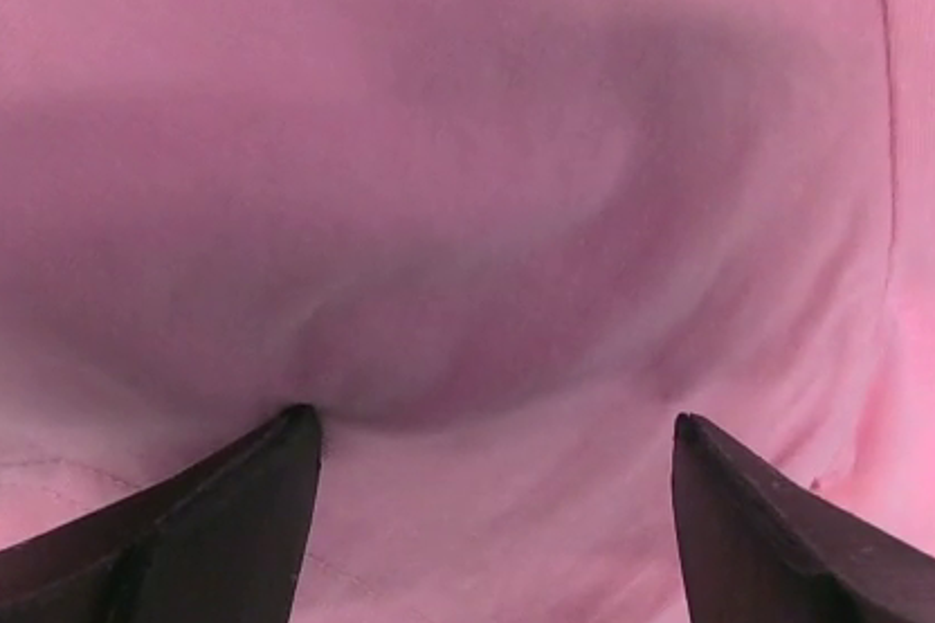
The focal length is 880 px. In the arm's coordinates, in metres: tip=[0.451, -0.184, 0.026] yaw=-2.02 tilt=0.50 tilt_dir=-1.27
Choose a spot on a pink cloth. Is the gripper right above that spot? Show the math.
Pink cloth: at (506, 122)
Going straight down, the gripper lands at: (477, 408)
Error right in the picture ≈ 0.006 m
Error up in the picture ≈ 0.050 m
Picture right, in the arm's axes = (cos(yaw), sin(yaw)) = (cos(-2.02), sin(-2.02)) = (-0.434, -0.901)
Picture up, in the arm's axes = (-sin(yaw), cos(yaw)) = (0.901, -0.434)
Move = error right * picture right + error up * picture up = 0.006 * (-0.434, -0.901) + 0.050 * (0.901, -0.434) = (0.042, -0.027) m
Goal = tip + move = (0.451, -0.184) + (0.042, -0.027) = (0.493, -0.211) m
Distance to move = sqrt(0.042^2 + (-0.027)^2) = 0.050 m
Lined up (within 0.02 m)? 0.050 >= 0.02, so no
